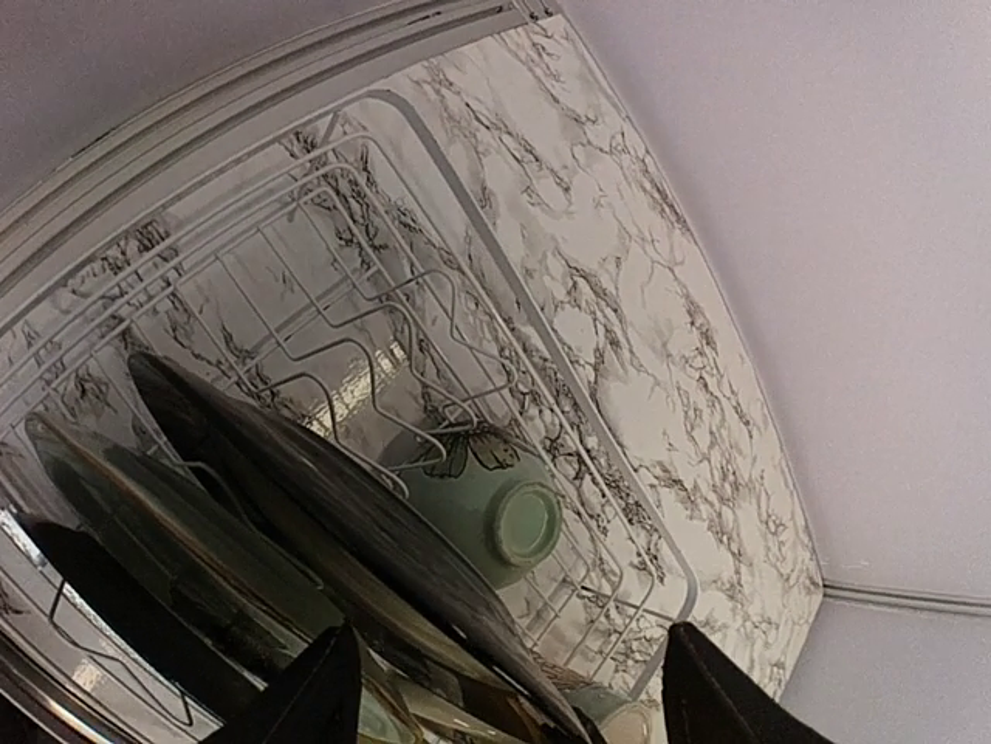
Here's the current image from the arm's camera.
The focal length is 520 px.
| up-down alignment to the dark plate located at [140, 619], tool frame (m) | down: 0.040 |
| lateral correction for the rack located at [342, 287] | left |
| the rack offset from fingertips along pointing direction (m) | 0.259 |
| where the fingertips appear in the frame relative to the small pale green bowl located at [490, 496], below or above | below |
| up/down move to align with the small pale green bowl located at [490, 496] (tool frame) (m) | down: 0.094 |
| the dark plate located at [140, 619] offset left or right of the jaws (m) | left: 0.123 |
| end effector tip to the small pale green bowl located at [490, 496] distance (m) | 0.201 |
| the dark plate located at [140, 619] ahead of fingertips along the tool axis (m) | 0.025 |
